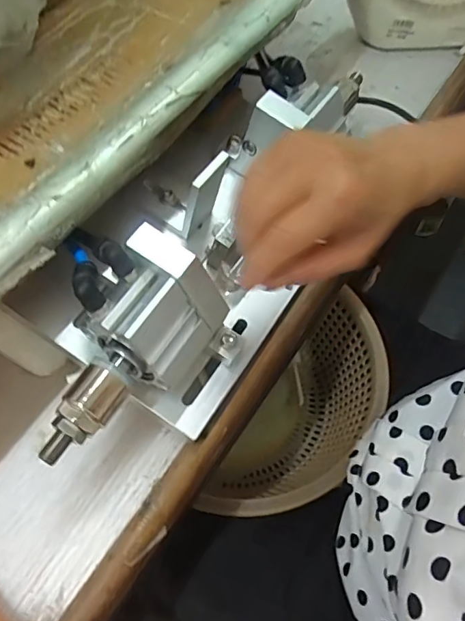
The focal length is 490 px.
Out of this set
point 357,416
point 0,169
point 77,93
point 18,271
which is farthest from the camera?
point 357,416

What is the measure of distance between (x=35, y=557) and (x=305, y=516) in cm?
26.5

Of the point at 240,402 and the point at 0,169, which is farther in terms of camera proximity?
the point at 240,402

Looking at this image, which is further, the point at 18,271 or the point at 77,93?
the point at 77,93

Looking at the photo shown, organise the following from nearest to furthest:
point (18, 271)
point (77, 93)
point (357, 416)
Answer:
point (18, 271) → point (77, 93) → point (357, 416)

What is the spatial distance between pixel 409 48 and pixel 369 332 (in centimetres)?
29.8

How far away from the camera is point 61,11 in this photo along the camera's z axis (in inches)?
14.95

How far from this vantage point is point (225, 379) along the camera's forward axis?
329 mm

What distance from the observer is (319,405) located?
62.8 cm

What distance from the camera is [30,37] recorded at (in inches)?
13.56

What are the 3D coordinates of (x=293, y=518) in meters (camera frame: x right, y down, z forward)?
(0.057, 0.204, 0.460)

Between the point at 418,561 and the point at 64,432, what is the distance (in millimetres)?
193

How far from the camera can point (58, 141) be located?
0.315 meters

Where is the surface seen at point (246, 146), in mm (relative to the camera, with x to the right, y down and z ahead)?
(9, -123, 384)

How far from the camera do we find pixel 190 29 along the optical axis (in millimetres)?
369

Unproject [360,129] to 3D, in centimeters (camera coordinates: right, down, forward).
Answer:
(12.2, -17.2, 49.5)

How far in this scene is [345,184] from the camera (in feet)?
0.767

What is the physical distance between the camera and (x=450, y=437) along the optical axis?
0.865 feet

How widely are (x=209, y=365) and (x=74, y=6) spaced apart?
0.949 ft

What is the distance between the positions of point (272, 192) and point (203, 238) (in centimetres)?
14.3

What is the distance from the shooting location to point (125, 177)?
0.317 metres

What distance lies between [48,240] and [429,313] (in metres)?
1.187

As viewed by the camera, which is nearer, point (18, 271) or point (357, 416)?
point (18, 271)
